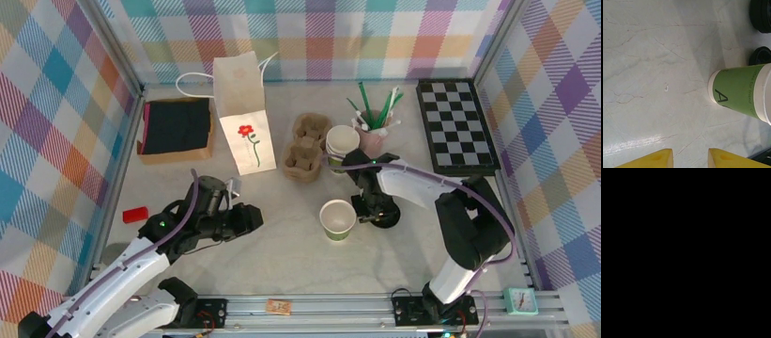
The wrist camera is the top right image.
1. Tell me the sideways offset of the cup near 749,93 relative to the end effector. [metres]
right 0.081 m
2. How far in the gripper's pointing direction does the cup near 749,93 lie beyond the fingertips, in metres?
0.141 m
